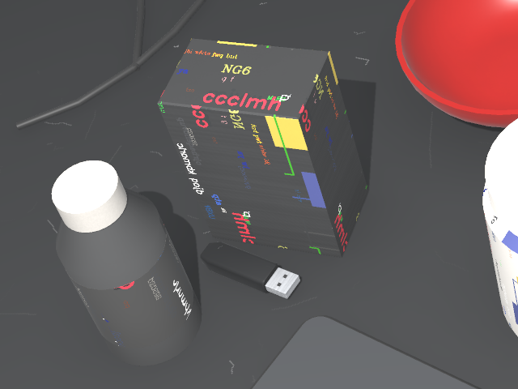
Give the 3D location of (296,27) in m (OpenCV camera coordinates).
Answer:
(0.021, -0.094, 0.814)

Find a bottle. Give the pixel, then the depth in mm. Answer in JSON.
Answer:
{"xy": [124, 266], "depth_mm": 633}

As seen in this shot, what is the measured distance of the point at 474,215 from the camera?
698mm

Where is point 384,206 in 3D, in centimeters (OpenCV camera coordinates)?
(6.2, 0.6, 71.5)

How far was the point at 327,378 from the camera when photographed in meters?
0.65

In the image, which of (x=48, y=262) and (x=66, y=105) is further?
(x=66, y=105)

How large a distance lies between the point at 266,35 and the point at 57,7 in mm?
141

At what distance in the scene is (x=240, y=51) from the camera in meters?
0.66

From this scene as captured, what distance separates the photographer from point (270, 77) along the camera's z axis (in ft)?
2.12

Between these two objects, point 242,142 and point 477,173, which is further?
point 477,173

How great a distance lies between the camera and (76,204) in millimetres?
620

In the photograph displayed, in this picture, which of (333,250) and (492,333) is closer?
(492,333)

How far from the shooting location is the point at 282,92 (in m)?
0.64

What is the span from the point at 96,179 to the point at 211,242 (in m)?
0.10

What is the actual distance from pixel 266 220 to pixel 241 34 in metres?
0.16

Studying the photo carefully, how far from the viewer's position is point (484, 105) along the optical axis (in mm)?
737

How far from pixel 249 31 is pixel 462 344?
252mm

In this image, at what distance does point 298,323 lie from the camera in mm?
681
